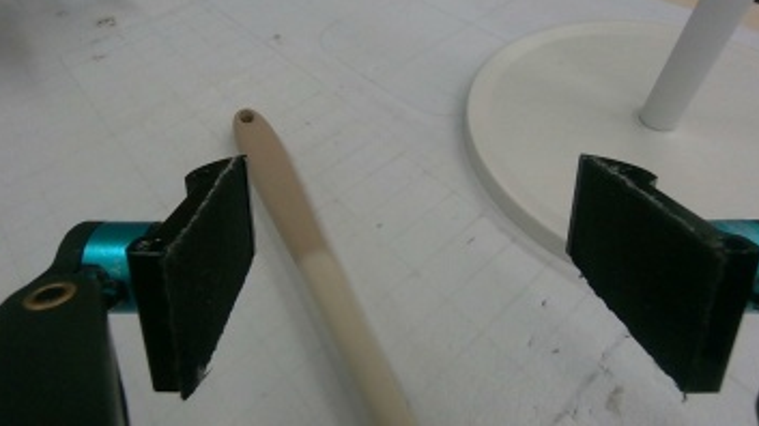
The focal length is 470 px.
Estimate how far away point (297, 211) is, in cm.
23.0
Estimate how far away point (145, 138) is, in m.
0.283
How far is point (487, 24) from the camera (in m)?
0.351
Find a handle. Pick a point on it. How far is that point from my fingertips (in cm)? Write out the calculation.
Where the fingertips would meet: pixel (399, 194), depth: about 11.2 cm
Handle: pixel (306, 233), depth: about 22.1 cm
Ahead = object depth - fingertip depth = 22.1 - 11.2 = 10.9 cm
Right of the fingertips: about -3.5 cm
Down from the fingertips: about 2.5 cm
Straight-line distance = sqrt(ahead^2 + right^2 + down^2) = sqrt(10.9^2 + (-3.5)^2 + 2.5^2) = 11.7 cm
